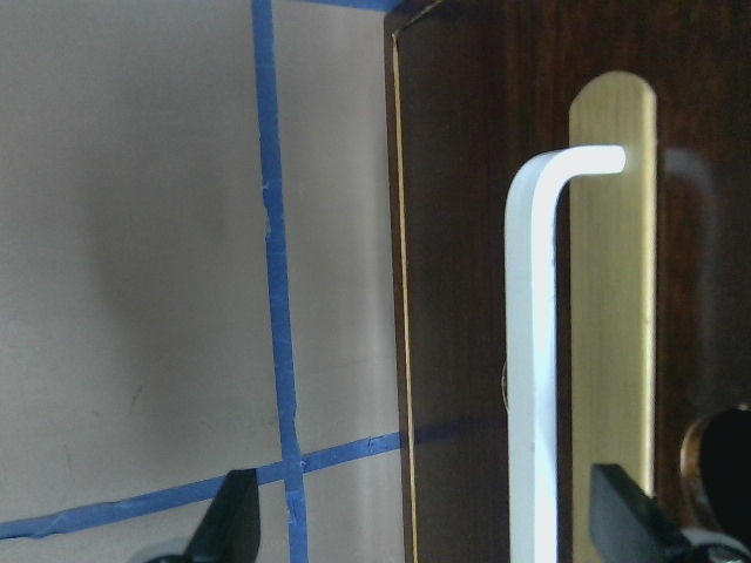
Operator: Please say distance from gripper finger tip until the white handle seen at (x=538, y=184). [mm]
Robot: 90
